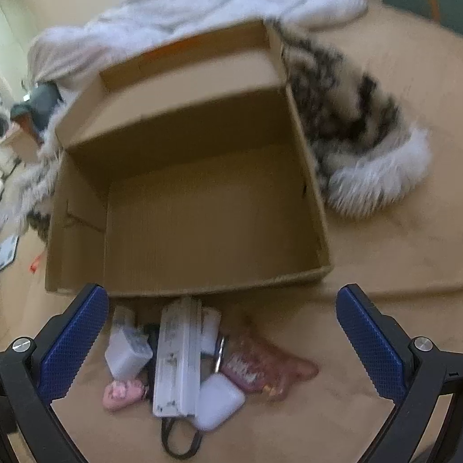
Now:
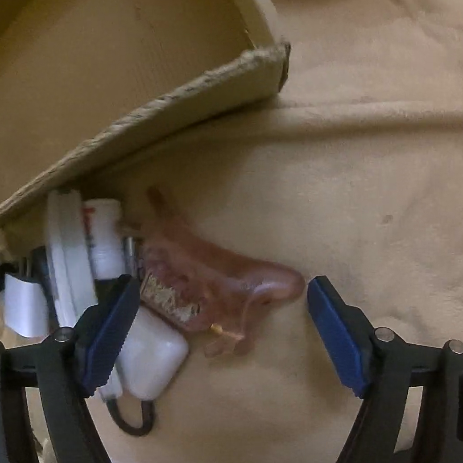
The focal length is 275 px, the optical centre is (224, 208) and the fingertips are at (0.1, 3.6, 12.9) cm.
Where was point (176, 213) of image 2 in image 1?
[257, 326]
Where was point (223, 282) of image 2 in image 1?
[277, 363]
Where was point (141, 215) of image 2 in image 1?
[235, 324]
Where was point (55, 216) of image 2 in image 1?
[187, 312]
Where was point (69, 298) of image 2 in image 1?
[187, 359]
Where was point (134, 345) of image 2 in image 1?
[212, 391]
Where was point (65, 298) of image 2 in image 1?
[186, 359]
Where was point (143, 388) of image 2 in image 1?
[206, 420]
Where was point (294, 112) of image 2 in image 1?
[329, 288]
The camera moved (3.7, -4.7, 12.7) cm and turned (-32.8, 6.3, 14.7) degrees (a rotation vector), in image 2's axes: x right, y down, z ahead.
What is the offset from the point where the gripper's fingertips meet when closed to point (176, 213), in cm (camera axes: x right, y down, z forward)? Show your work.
In image 1: (257, 326)
Lens distortion: too large to triangulate
Estimated depth ≈ 14.0 cm
Right of the camera = (x - centre x) * depth / focal length = (176 - 224) * 14.0 / 275 = -2.4 cm
Down from the camera = (y - centre y) * depth / focal length = (213 - 208) * 14.0 / 275 = 0.3 cm
From the fingertips = (right, down, depth) - fingertips = (-2.4, 0.3, 14.0) - (0.1, 3.6, 12.9) = (-2.5, -3.3, 1.1) cm
Between the fingers? no
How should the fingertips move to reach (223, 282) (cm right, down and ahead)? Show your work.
In image 1: (277, 363)
Lens distortion: too large to triangulate
Estimated depth ≈ 12.7 cm
Right of the camera = (x - centre x) * depth / focal length = (223 - 224) * 12.7 / 275 = 0.0 cm
Down from the camera = (y - centre y) * depth / focal length = (282 - 208) * 12.7 / 275 = 3.4 cm
From the fingertips = (right, down, depth) - fingertips = (0.0, 3.4, 12.7) - (0.1, 3.6, 12.9) = (-0.1, -0.2, -0.2) cm
Between the fingers? yes
